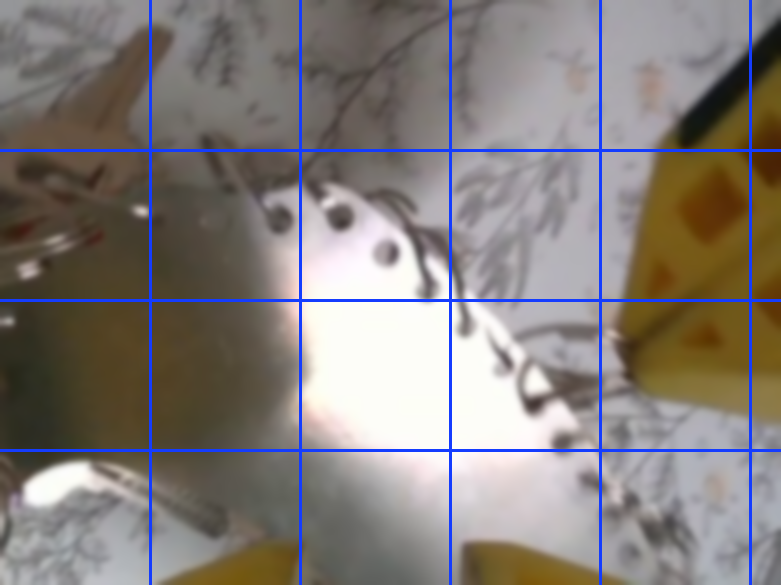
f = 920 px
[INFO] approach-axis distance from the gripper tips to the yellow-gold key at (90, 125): 10.6 centimetres
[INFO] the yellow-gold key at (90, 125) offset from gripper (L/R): left: 5.8 centimetres
